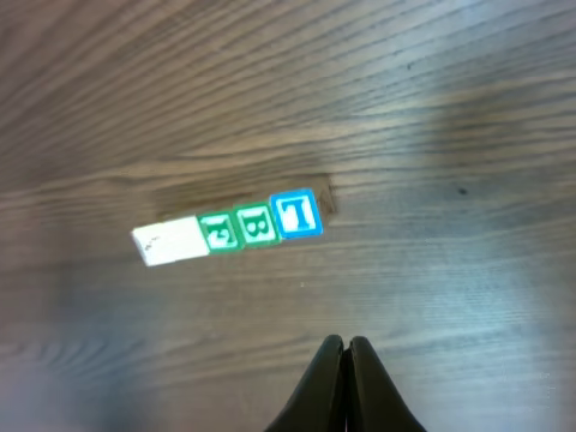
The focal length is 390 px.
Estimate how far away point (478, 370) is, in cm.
28.5
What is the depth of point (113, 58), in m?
0.275
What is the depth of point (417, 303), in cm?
27.9
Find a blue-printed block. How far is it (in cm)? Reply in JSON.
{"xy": [293, 204], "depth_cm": 24.2}
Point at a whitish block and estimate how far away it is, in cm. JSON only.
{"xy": [171, 241], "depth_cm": 28.0}
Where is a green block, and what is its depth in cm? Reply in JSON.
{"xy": [253, 215], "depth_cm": 25.3}
